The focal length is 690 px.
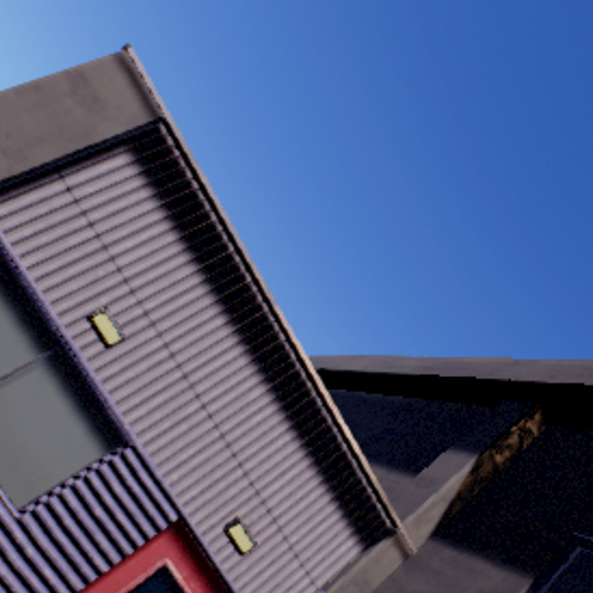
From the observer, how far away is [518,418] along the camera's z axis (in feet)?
39.4

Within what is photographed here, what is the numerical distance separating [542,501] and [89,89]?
341 inches

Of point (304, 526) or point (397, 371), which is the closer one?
point (304, 526)

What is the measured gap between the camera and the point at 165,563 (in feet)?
32.5

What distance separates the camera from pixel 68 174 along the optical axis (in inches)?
379

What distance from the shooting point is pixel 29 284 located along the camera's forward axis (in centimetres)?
940

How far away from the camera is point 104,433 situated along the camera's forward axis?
383 inches

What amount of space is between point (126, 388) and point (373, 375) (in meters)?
8.85

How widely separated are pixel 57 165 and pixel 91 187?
462 mm

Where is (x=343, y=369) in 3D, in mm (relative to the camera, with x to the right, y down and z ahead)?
(1402, 1974, 19001)

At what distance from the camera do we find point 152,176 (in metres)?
10.0

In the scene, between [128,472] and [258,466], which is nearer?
[128,472]

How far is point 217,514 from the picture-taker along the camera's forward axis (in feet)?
33.0

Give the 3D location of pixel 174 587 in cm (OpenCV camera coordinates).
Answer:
(-155, 395, 992)

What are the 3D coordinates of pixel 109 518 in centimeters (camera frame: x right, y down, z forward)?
(-228, 285, 956)

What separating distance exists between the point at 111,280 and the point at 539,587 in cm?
694

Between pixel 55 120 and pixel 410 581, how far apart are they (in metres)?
8.04

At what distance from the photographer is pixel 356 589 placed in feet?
34.7

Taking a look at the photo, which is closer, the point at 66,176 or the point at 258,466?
the point at 66,176

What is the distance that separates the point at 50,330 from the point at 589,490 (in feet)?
25.6

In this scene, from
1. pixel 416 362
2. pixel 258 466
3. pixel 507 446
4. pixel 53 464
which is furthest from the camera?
pixel 416 362

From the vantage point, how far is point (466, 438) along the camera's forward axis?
490 inches

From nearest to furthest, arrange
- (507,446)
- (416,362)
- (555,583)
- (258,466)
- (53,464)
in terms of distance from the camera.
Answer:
(555,583) < (53,464) < (258,466) < (507,446) < (416,362)
